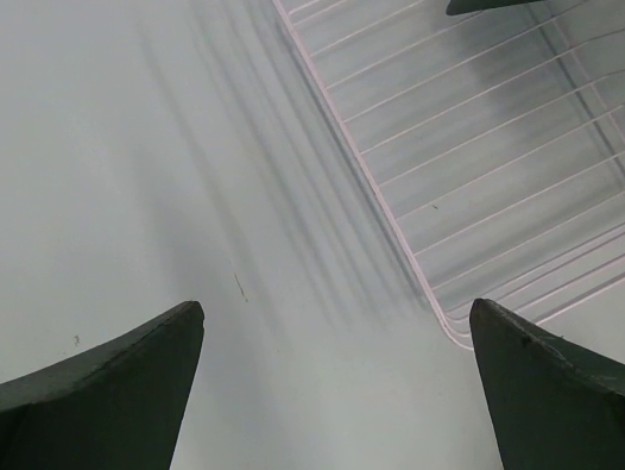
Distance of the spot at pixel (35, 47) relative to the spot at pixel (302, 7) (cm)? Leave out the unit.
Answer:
23.1
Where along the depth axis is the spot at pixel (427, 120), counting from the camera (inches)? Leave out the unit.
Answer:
15.2
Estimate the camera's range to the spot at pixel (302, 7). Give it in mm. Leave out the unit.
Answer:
405
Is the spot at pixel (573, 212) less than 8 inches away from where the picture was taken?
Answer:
no
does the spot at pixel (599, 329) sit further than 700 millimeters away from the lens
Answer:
no
